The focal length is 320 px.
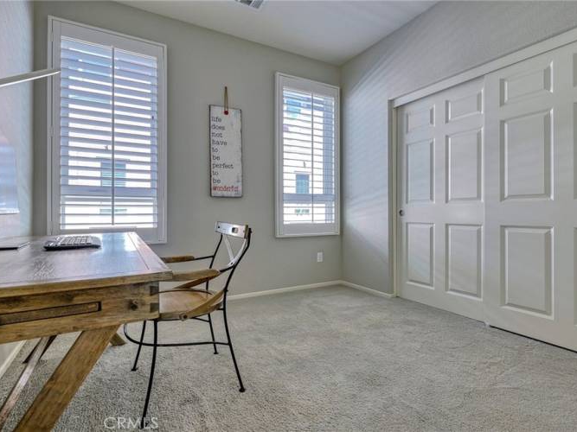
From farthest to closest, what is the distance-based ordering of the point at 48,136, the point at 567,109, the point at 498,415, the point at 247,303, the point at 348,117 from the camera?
the point at 348,117 > the point at 247,303 > the point at 48,136 > the point at 567,109 > the point at 498,415

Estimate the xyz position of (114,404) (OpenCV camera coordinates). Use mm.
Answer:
(-836, 910, 1543)

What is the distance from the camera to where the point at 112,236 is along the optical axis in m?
2.08

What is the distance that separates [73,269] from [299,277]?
302cm

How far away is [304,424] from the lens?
4.54 ft

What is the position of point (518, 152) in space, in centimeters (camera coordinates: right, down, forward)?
(175, -48, 235)

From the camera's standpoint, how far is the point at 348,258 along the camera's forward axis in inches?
158

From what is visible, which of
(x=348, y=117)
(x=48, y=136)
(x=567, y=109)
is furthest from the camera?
(x=348, y=117)

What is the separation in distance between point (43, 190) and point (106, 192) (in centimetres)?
45

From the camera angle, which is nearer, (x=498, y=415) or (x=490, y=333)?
(x=498, y=415)

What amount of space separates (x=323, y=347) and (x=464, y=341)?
3.34ft

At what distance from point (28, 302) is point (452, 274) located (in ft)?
9.84

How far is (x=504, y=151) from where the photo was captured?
96.3 inches

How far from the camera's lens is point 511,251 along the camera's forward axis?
240cm

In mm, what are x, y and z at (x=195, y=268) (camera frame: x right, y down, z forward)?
(-952, 540, 3285)

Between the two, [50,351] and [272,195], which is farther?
[272,195]

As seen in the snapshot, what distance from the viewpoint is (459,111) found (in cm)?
280

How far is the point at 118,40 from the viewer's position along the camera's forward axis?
2.87 meters

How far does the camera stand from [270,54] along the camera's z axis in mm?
3653

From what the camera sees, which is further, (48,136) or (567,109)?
(48,136)

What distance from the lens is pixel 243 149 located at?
349cm

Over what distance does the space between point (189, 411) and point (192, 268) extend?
1900 millimetres

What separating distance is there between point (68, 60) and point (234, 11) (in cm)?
150
